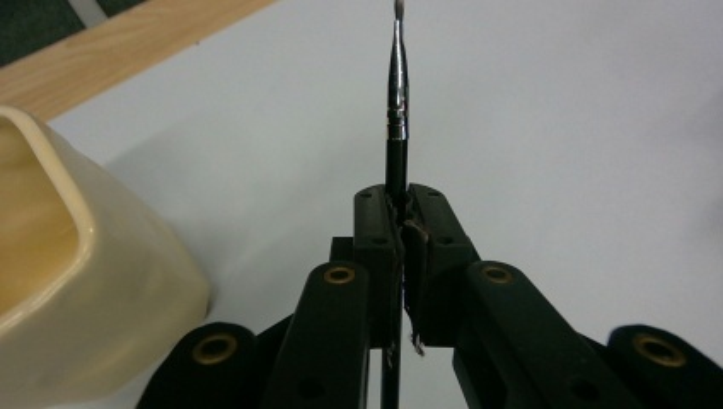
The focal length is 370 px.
[request] the camera and the tub @ (x=77, y=288) more than 20 cm apart?
[reply] No.
[request] the camera and the surface at (x=133, y=116) more than 40 cm apart?
[reply] No.
[request] the camera and the surface at (x=297, y=264) more than 42 cm apart?
[reply] No.
[request] the camera and the surface at (x=123, y=300) more than 8 cm apart?
[reply] Yes.
[request] the camera and the surface at (x=62, y=357) more than 9 cm apart?
[reply] Yes.
[request] the camera and the surface at (x=331, y=28) more than 70 cm apart?
[reply] No.
